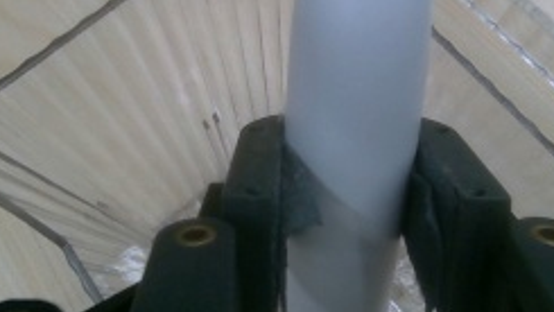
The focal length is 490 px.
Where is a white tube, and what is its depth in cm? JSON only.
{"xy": [362, 3], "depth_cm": 7.8}
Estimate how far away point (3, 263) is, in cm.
17.4
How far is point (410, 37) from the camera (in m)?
0.081
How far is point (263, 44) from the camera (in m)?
0.211
